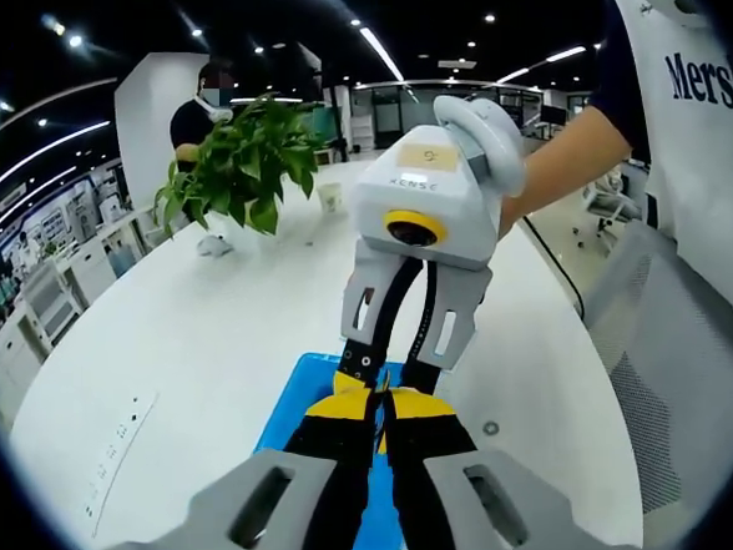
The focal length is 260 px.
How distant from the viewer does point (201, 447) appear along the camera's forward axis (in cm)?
20.0

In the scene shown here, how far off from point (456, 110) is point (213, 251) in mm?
669

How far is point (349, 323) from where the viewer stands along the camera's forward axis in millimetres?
161

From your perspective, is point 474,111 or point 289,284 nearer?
point 474,111

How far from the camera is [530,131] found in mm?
3976

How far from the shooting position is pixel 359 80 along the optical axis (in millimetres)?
5088

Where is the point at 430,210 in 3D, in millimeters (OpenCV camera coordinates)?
(25, -25, 98)

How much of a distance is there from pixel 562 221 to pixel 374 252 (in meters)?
3.172

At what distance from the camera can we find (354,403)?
0.101 metres

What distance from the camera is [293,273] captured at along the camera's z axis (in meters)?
0.484

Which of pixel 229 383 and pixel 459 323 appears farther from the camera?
pixel 229 383

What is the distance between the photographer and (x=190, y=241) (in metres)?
0.748

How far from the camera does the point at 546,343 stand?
0.879 feet

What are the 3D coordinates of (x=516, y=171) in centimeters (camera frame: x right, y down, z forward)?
(6.5, -4.5, 9.5)

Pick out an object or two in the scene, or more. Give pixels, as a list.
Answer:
- white shirt (708,157)

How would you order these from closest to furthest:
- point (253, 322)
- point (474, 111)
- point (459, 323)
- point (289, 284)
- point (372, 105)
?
point (474, 111) → point (459, 323) → point (253, 322) → point (289, 284) → point (372, 105)

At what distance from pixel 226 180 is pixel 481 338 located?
0.494m

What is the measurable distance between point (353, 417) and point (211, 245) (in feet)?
2.176
